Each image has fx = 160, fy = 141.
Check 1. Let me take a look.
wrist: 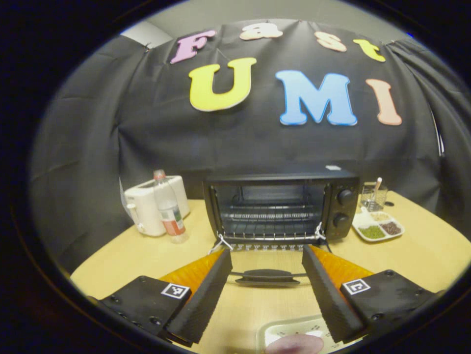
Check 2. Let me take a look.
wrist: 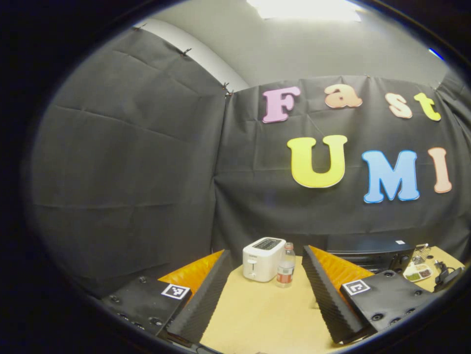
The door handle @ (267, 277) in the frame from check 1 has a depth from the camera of 9.5 inches.
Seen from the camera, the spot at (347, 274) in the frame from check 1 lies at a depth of 2.6 inches.
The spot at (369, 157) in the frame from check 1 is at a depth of 20.5 inches.
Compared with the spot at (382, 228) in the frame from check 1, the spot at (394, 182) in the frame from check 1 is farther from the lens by 8.4 inches.
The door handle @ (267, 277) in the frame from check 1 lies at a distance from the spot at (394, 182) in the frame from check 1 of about 32.7 inches.
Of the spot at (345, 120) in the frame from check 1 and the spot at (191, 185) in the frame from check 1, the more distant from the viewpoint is the spot at (191, 185) in the frame from check 1.
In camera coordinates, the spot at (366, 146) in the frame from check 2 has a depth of 25.4 inches.
